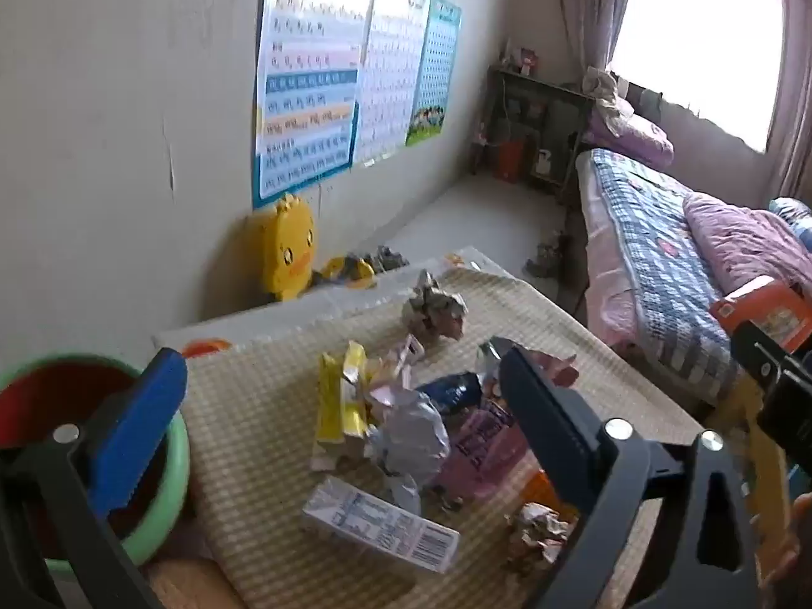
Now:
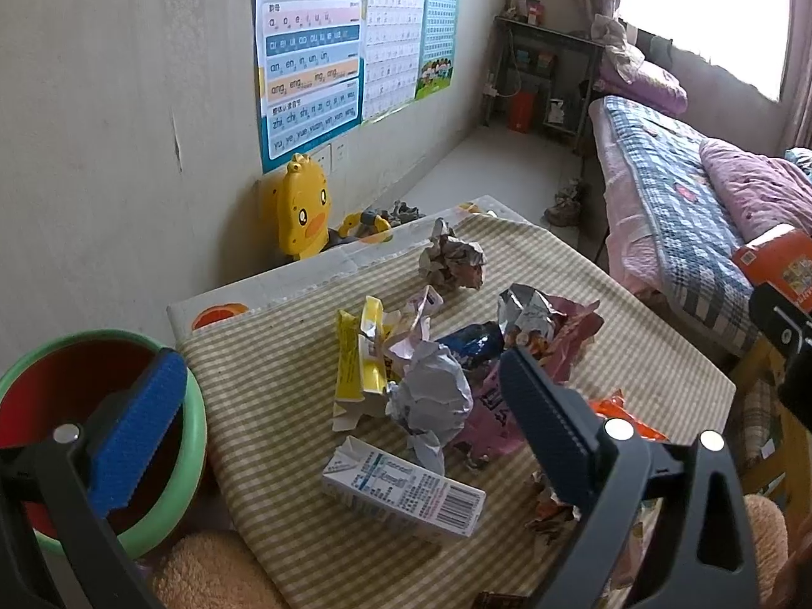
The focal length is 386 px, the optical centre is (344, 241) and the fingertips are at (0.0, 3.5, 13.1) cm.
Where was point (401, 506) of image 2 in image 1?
[378, 542]
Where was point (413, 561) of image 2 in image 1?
[388, 595]
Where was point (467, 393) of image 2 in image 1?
[444, 440]
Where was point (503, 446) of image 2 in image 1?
[478, 490]
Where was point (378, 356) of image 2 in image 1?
[358, 401]
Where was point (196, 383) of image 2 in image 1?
[180, 413]
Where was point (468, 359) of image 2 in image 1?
[446, 407]
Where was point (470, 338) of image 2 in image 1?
[448, 386]
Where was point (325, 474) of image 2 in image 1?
[304, 510]
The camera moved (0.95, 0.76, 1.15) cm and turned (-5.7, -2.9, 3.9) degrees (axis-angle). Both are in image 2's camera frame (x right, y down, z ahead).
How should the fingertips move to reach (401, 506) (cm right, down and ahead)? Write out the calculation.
Match in image 1: (378, 542)
Lens distortion: too large to triangulate
Estimated depth ≈ 20.5 cm
Right of the camera ≈ 3.7 cm
Down from the camera ≈ 17.2 cm
Offset = (right, down, depth) - fingertips = (3.7, 17.2, 20.5) - (0.0, 3.5, 13.1) = (3.7, 13.7, 7.4) cm
Between the fingers? no
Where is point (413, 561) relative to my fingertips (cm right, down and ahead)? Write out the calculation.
Match in image 1: (388, 595)
Lens distortion: too large to triangulate
Estimated depth ≈ 20.7 cm
Right of the camera ≈ 5.1 cm
Down from the camera ≈ 23.5 cm
Offset = (right, down, depth) - fingertips = (5.1, 23.5, 20.7) - (0.0, 3.5, 13.1) = (5.1, 20.0, 7.6) cm
Between the fingers? no
